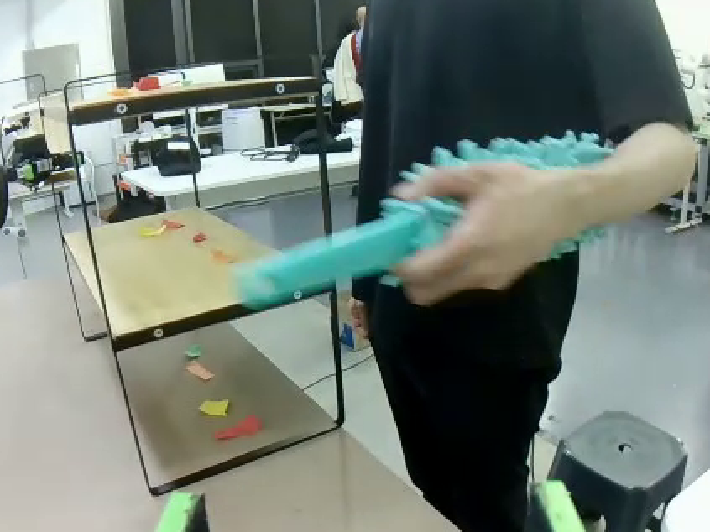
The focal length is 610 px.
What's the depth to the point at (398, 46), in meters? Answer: About 0.75 meters
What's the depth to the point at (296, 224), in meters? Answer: About 3.83 meters
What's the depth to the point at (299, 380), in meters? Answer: About 2.40 meters
